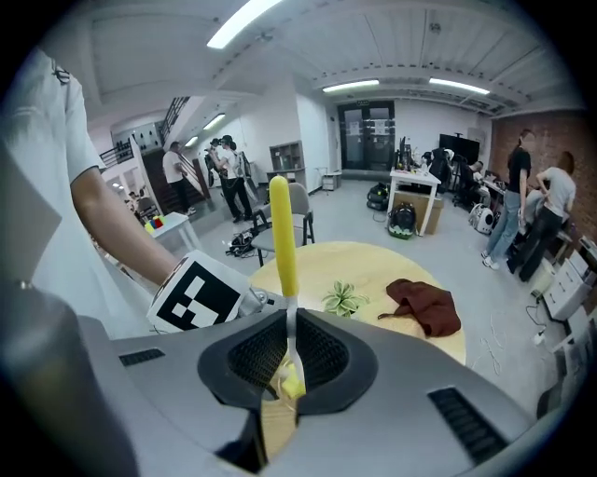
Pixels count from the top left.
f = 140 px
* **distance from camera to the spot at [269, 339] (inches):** 3
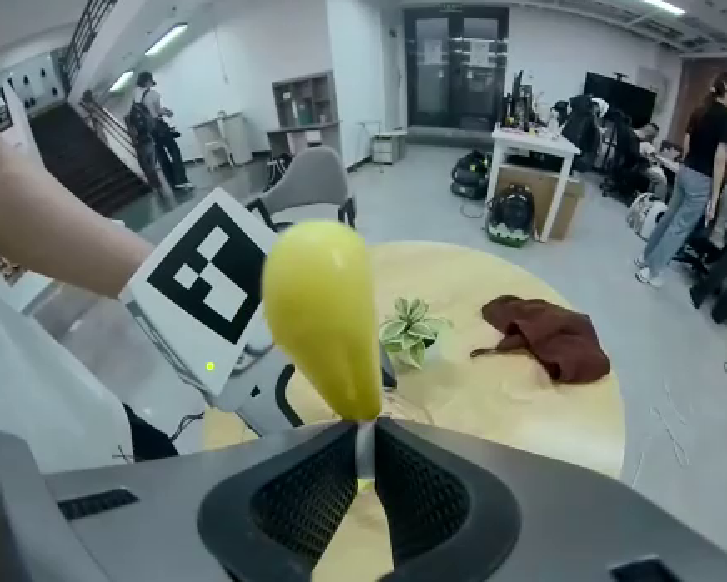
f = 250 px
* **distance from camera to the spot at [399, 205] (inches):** 92
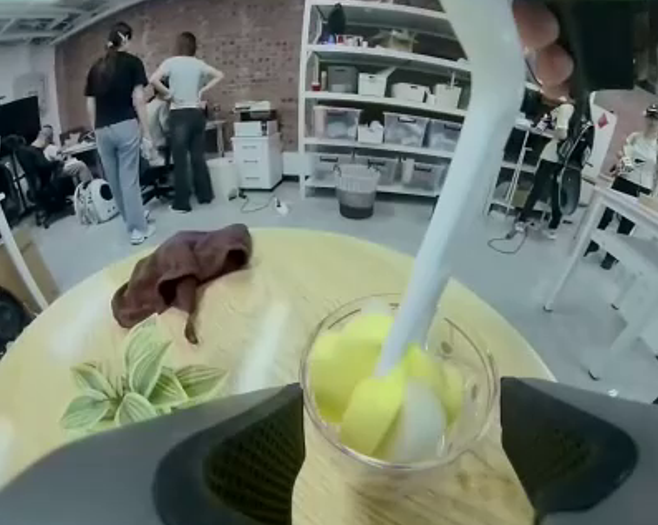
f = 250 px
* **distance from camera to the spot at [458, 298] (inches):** 10
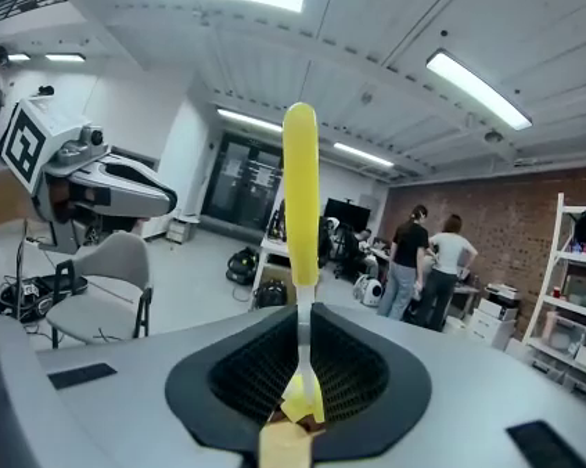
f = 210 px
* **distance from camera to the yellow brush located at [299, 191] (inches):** 3
